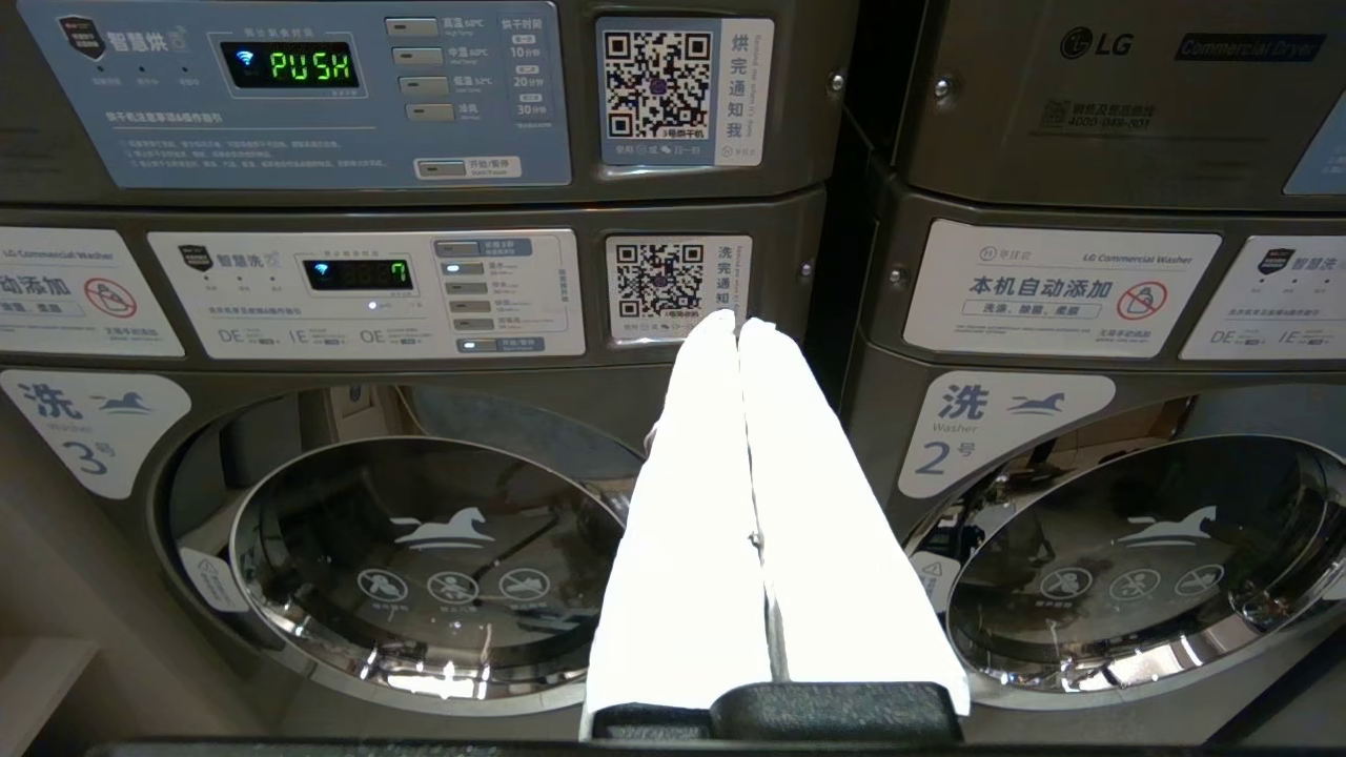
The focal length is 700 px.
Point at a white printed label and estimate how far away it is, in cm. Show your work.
Location: (1025, 290)
Edge pixels: (917, 284), (1188, 298)
Size in the image = sqrt((1188 - 917)**2 + (298 - 284)**2) = 271 px
Physical size ~ 19.2 cm
Depth = focal length * physical size / size in the image = 700 * 19.2 / 271 = 49.6 cm
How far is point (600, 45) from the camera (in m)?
0.39
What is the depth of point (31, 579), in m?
0.75
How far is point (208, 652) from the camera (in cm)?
87.9
